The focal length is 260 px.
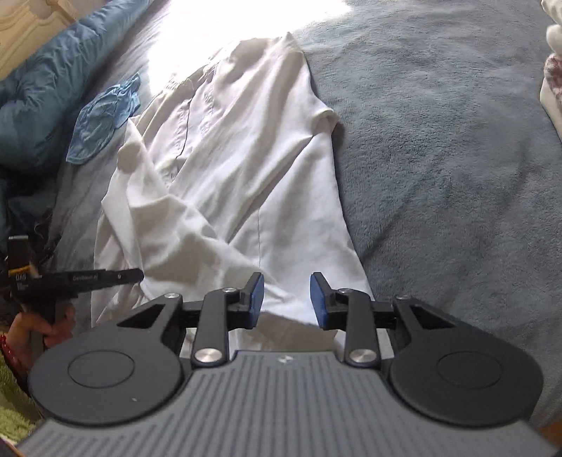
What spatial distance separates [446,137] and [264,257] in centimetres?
24.1

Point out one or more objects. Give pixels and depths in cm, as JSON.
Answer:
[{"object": "crumpled blue cloth", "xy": [102, 120], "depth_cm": 48.5}, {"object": "white shirt", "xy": [246, 183], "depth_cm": 29.1}, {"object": "grey blanket", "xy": [439, 158], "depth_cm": 24.1}]

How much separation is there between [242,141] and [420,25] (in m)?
0.378

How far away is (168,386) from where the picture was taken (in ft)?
0.143

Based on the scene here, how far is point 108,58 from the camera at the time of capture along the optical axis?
0.622 meters

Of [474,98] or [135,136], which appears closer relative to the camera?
[474,98]

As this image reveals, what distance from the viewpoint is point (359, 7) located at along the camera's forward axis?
373mm

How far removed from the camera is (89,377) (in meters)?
0.039

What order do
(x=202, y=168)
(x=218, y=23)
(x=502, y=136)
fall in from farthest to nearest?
(x=218, y=23) → (x=202, y=168) → (x=502, y=136)

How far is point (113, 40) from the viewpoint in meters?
0.593

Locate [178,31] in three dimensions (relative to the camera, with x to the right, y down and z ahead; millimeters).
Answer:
(-318, -569, 571)

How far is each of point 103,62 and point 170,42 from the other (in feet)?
0.997

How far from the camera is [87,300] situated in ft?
1.126

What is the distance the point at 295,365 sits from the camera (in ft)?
0.180

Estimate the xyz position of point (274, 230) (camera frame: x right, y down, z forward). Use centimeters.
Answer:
(-1.2, 0.5, 25.9)

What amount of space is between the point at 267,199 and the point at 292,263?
0.238ft

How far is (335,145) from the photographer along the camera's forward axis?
0.282m

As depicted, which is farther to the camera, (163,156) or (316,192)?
(163,156)
